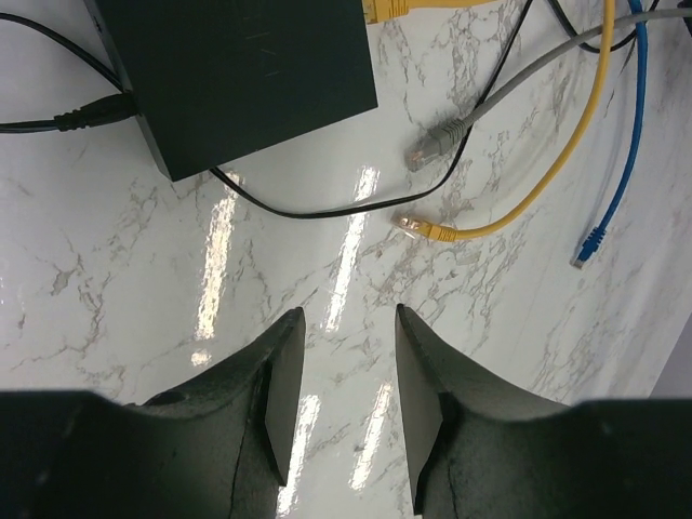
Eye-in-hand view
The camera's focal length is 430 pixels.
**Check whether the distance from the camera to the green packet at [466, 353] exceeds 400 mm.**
not visible

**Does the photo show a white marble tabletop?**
yes

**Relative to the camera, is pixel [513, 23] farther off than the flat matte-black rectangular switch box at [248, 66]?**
yes

